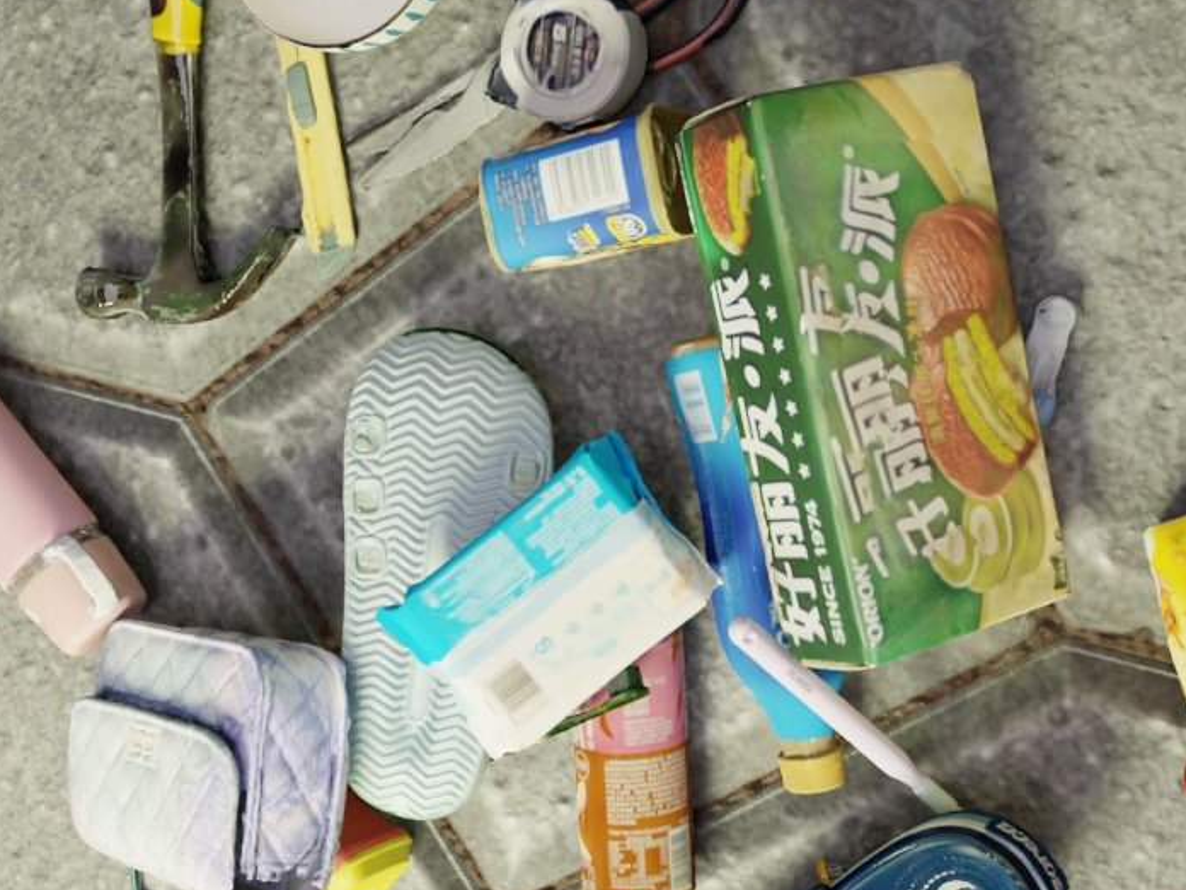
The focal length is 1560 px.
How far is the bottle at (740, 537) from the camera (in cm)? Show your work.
Edge pixels: (673, 349), (815, 795)
Real size ≈ 21.8 cm
Size in pixels = √((815 - 673)² + (795 - 349)²) = 468 px
Depth = focal length × real size / size in pixels = 1560 × 21.8 / 468 = 72.7 cm
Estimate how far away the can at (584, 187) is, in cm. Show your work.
Edge pixels: (481, 217), (679, 169)
Real size ≈ 9.2 cm
Size in pixels = √((679 - 481)² + (217 - 169)²) = 204 px
Depth = focal length × real size / size in pixels = 1560 × 9.2 / 204 = 70.4 cm
